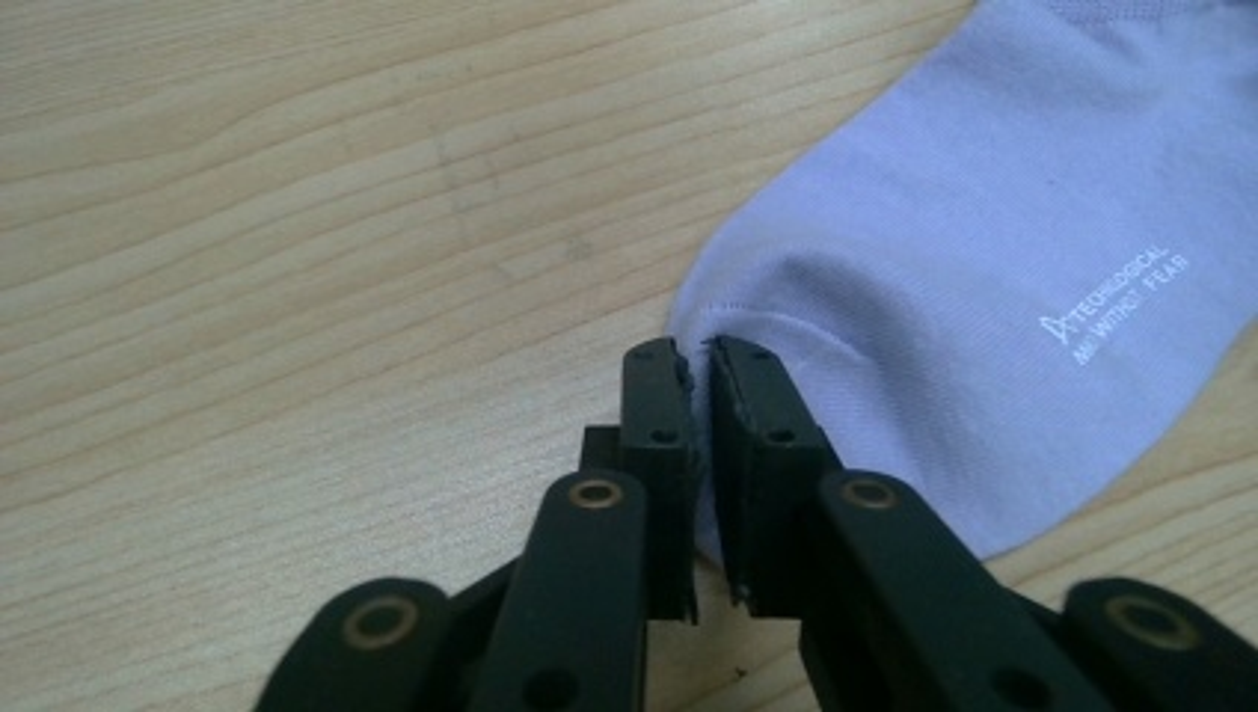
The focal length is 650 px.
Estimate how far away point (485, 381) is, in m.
0.119
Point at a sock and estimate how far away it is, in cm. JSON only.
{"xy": [983, 268], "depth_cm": 10.9}
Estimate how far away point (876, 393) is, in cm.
9.4
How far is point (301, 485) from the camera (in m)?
0.112
